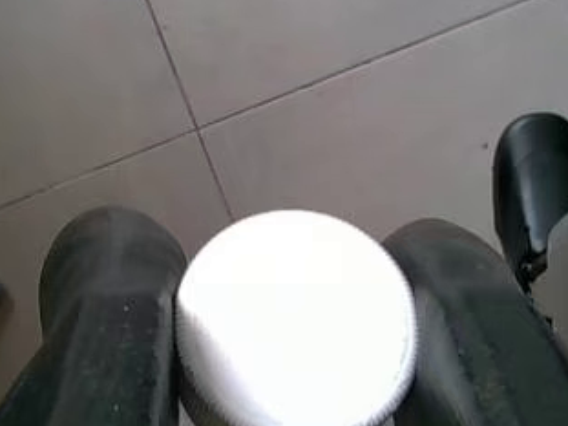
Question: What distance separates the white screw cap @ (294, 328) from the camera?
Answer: 3.1 in

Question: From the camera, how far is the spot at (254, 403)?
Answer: 3.0 in

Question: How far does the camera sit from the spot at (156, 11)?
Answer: 25.7 in

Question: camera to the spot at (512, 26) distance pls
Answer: 24.6 in

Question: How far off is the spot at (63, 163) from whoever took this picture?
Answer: 27.0 in

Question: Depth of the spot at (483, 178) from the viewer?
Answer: 25.4 in

